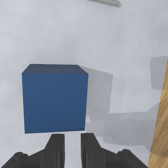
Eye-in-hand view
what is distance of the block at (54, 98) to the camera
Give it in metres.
0.107 metres

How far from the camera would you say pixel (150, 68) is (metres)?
0.169 metres

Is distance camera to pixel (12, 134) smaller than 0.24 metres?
Yes

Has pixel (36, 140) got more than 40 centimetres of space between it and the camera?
No

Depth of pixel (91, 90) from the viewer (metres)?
0.161 metres

